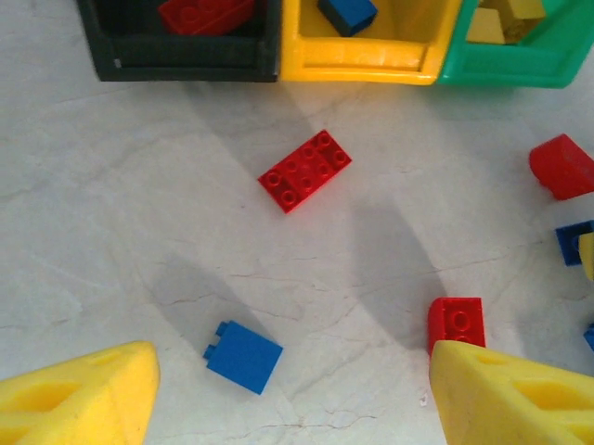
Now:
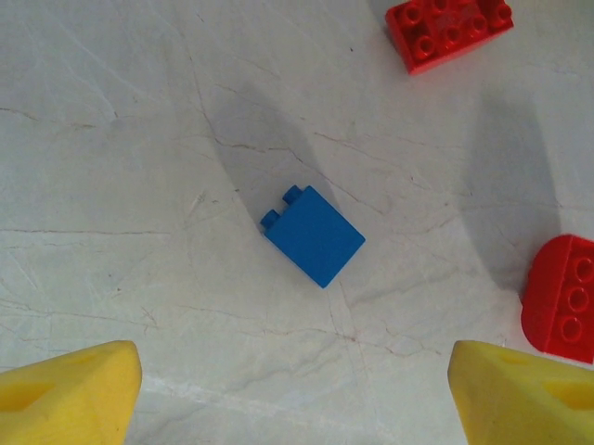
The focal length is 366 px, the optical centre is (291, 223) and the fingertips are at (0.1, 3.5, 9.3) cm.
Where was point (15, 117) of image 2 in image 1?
[10, 331]
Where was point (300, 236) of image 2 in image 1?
[232, 360]
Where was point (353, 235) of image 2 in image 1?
[272, 347]
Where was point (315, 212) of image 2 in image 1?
[239, 339]
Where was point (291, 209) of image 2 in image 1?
[222, 341]
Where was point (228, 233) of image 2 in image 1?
[182, 370]
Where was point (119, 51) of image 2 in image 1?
[76, 261]
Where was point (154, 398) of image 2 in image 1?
out of view
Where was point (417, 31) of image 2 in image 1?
[280, 188]
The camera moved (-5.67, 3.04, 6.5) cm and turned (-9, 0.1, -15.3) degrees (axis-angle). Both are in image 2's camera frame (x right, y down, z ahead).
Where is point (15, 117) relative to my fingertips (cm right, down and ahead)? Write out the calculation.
Same point in image 1: (10, 331)
Lens distortion: small
Without the rotation = (10, 331) rotated by (9, -0.1, 15.3) degrees = (3, 196)
Disparity in y = 196 - 117 = 79 px
Pixels from centre = 196 - 223 = -27 px
Depth = (focal length * move down - pixels from centre * move ahead) / disparity = (366 * 3.04 - (-27) * 6.5) / 79 = (1112.64 - (-175.5)) / 79 = 1288.14 / 79 = 16.3 cm
Right of the camera ~ -12.5 cm
Down from the camera ~ -4.8 cm
From the fingertips = (right, down, depth) - fingertips = (-12.5, -4.8, 16.3) - (0.1, 3.5, 9.3) = (-12.6, -8.3, 7.0) cm
Would the fingertips close on that exact spot? no
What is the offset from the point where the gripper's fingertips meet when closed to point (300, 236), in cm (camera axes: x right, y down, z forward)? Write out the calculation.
Same point in image 1: (232, 360)
Lens distortion: small
Without the rotation = (232, 360) rotated by (9, -0.1, 15.3) degrees = (209, 279)
Disparity in x = 209 - 300 = -91 px
Pixels from centre = 209 - 291 = -82 px
Depth = (focal length * move right - pixels from centre * move ahead) / disparity = (366 * (-5.67) - (-82) * 6.5) / (-91) = (-2075.22 - (-533)) / (-91) = -1542.22 / (-91) = 16.9 cm
Right of the camera = (x - centre x) * depth / focal length = (300 - 291) * 16.9 / 366 = 0.4 cm
Down from the camera = (y - centre y) * depth / focal length = (236 - 223) * 16.9 / 366 = 0.6 cm
From the fingertips = (right, down, depth) - fingertips = (0.4, 0.6, 16.9) - (0.1, 3.5, 9.3) = (0.3, -2.9, 7.6) cm
Would the fingertips close on that exact spot? no
